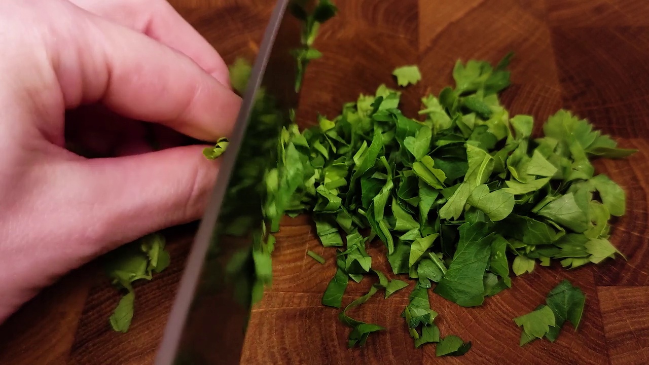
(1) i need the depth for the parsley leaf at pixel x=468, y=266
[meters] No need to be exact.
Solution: about 0.23 meters
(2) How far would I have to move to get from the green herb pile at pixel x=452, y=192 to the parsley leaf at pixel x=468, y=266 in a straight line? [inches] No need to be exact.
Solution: about 1 inch
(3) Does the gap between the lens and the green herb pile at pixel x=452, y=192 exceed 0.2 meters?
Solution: yes
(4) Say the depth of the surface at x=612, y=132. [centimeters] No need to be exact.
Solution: about 26 centimeters
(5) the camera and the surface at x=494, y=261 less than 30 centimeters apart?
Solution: yes
